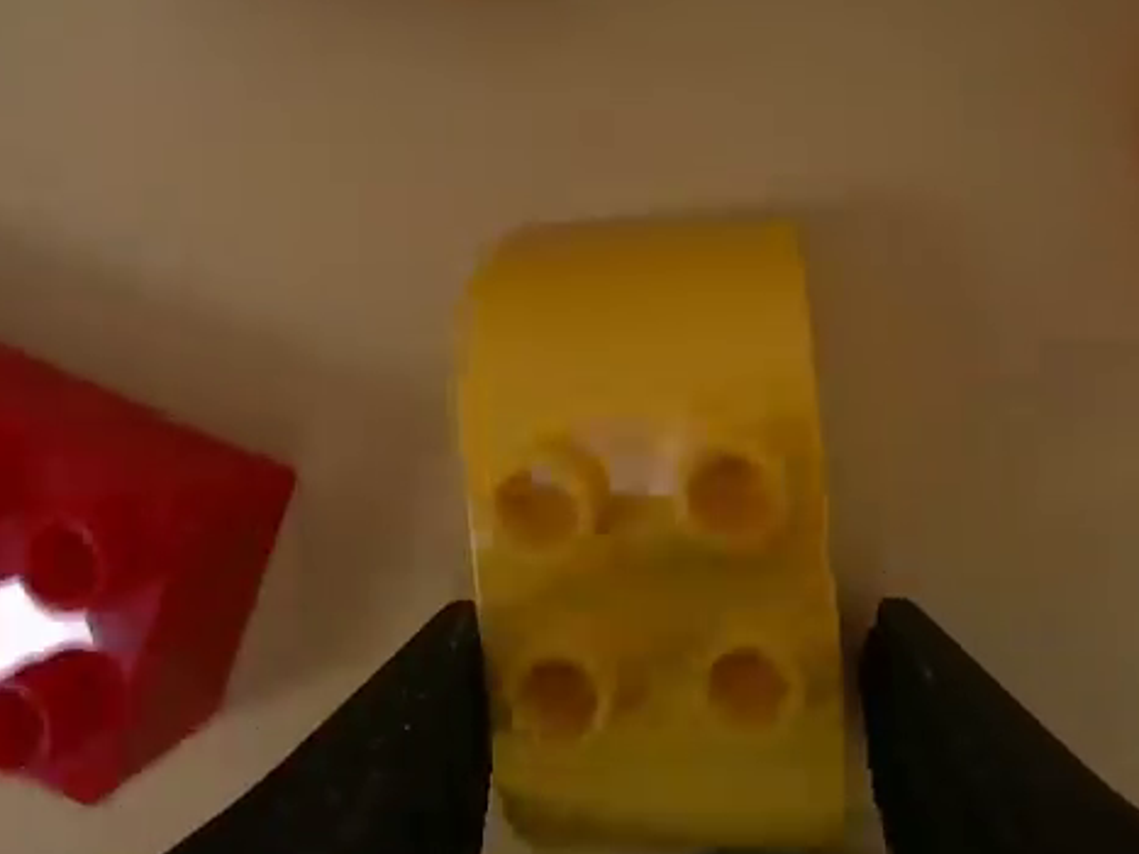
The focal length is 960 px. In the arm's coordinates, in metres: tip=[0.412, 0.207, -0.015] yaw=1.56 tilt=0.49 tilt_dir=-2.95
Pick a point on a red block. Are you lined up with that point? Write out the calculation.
Red block: at (71, 545)
Where the gripper would land: (674, 655)
Offset right in the image ≈ -0.058 m
Offset up in the image ≈ 0.012 m
Image right, in the arm's axes = (cos(yaw), sin(yaw)) = (cos(1.56), sin(1.56)) = (0.011, 1.000)
Image up, in the arm's axes = (-sin(yaw), cos(yaw)) = (-1.000, 0.011)
Move = offset right × image right + offset up × image up = -0.058 × (0.011, 1.000) + 0.012 × (-1.000, 0.011) = (-0.013, -0.058) m
New position = tip + move = (0.412, 0.207) + (-0.013, -0.058) = (0.399, 0.149) m
Length of the move = √((-0.013)² + (-0.058)²) = 0.059 m
Lined up (within 0.02 m)? 0.059 ≥ 0.02, so no
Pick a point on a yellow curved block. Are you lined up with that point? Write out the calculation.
Yellow curved block: at (640, 433)
Where the gripper would land: (674, 655)
Offset right in the image ≈ -0.002 m
Offset up in the image ≈ 0.023 m
Image right, in the arm's axes = (cos(yaw), sin(yaw)) = (cos(1.56), sin(1.56)) = (0.011, 1.000)
Image up, in the arm's axes = (-sin(yaw), cos(yaw)) = (-1.000, 0.011)
Move = offset right × image right + offset up × image up = -0.002 × (0.011, 1.000) + 0.023 × (-1.000, 0.011) = (-0.023, -0.002) m
New position = tip + move = (0.412, 0.207) + (-0.023, -0.002) = (0.389, 0.205) m
Length of the move = √((-0.023)² + (-0.002)²) = 0.023 m
Lined up (within 0.02 m)? 0.023 ≥ 0.02, so no
